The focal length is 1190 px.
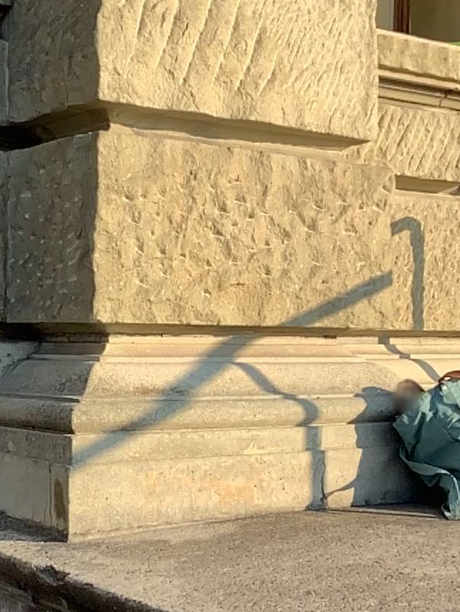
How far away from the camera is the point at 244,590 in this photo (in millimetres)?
2041

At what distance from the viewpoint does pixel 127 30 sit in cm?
278

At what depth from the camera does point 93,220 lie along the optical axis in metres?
2.71

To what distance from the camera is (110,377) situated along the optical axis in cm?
269

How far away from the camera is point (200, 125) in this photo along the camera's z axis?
2.89m

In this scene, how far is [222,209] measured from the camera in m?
2.93

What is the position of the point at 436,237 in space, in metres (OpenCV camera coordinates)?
(0.68, -0.23, 4.00)

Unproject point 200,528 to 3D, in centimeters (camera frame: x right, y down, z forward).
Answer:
(-6, 49, 259)

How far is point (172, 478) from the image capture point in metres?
2.65

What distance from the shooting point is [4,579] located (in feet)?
8.33

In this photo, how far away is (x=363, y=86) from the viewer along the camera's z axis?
3.20m
